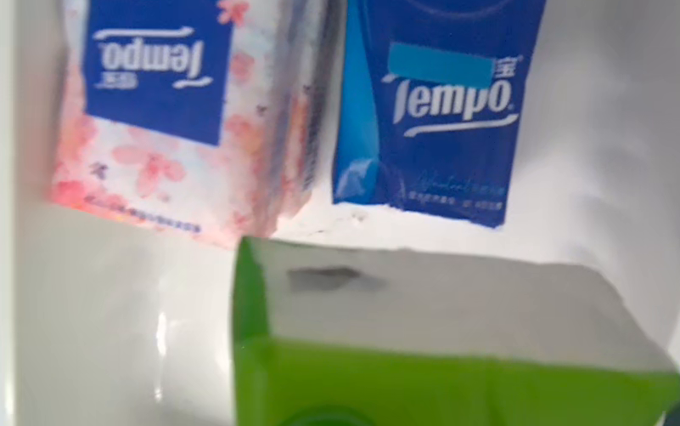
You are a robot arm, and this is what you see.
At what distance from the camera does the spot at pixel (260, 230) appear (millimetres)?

approximately 149 mm

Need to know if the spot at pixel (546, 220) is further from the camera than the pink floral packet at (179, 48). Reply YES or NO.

YES

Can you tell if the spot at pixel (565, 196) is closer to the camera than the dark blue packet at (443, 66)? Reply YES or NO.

NO

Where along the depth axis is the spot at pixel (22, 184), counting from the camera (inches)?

approximately 5.7 in

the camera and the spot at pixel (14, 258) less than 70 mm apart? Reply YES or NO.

NO

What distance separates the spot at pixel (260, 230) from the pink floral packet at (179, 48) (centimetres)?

approximately 4.5 cm

